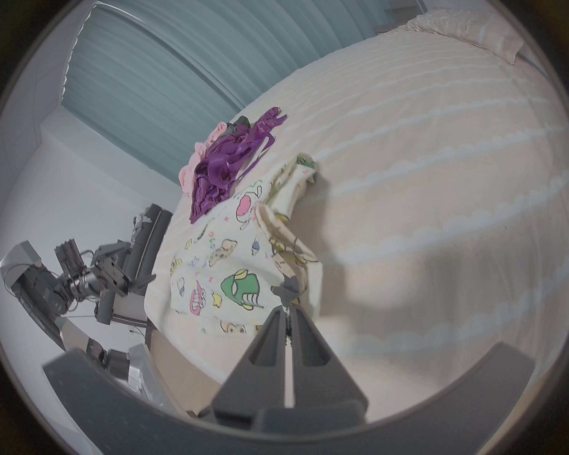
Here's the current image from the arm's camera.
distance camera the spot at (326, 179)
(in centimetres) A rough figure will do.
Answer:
The range from the camera to the spot at (326, 179) is 18 cm.
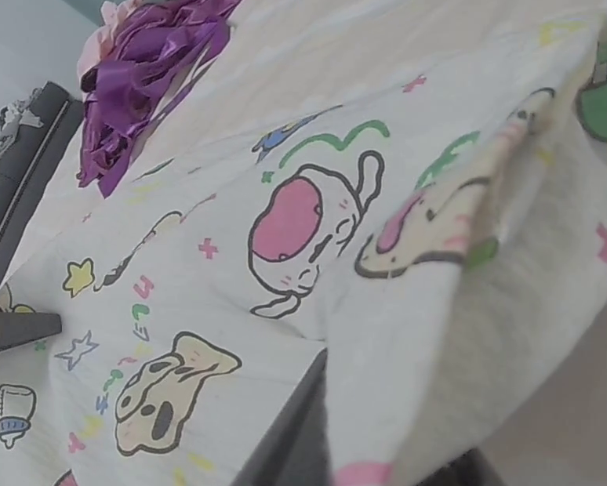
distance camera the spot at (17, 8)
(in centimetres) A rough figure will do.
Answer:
The range from the camera to the spot at (17, 8) is 179 cm.
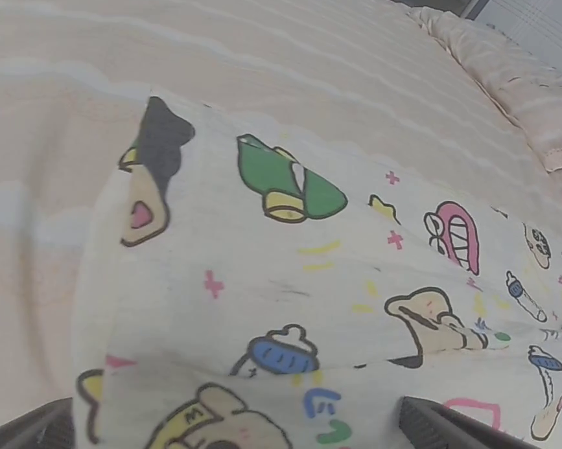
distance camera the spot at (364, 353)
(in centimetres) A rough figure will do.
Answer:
The range from the camera to the spot at (364, 353) is 10 cm.
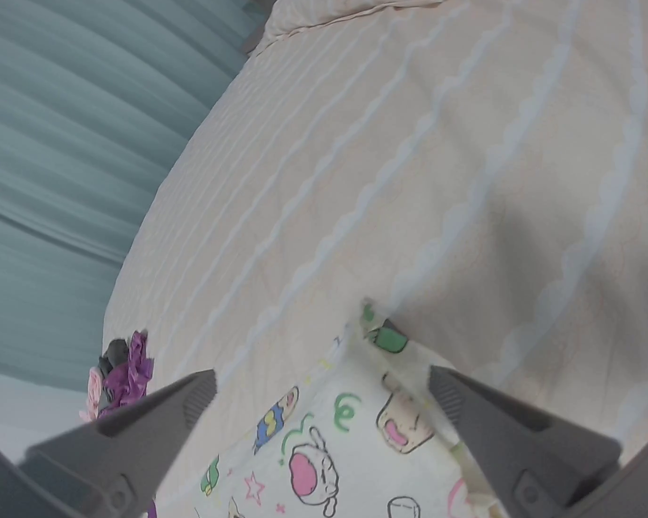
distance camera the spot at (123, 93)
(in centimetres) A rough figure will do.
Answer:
The range from the camera to the spot at (123, 93) is 80 cm.
